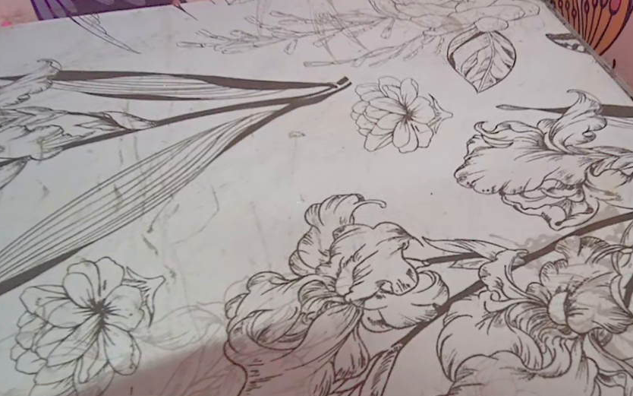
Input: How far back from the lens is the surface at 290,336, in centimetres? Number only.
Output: 20.8
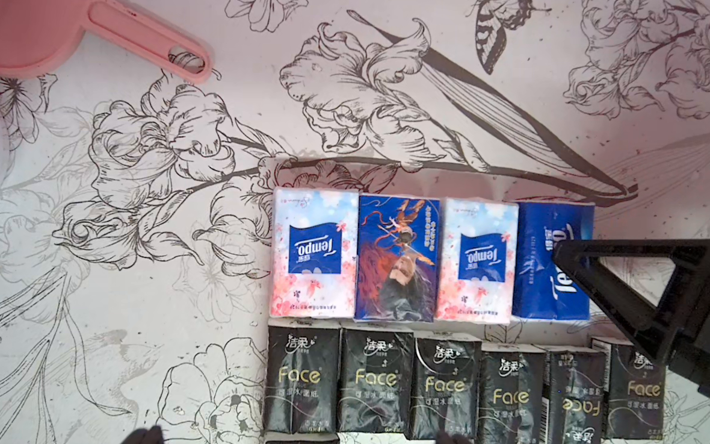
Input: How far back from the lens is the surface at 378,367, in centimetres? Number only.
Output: 26.0
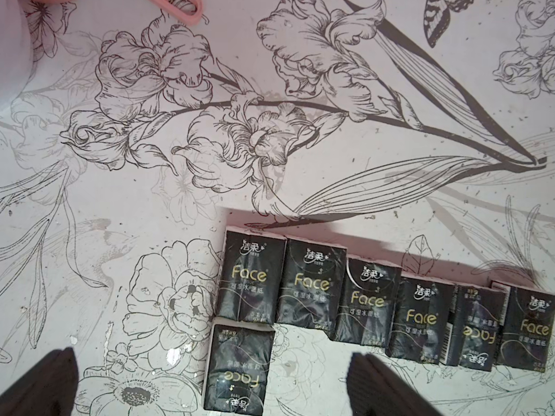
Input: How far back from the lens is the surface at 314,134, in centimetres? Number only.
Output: 26.6
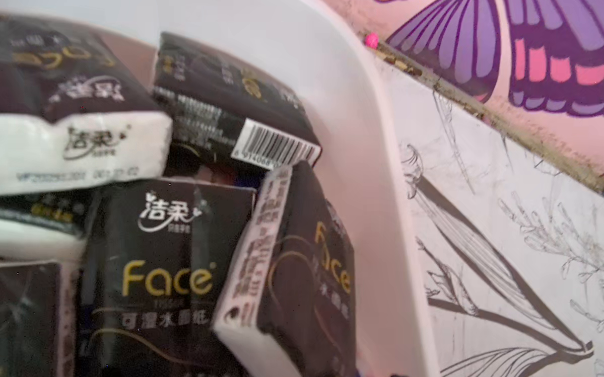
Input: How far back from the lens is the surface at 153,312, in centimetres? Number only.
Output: 8.6
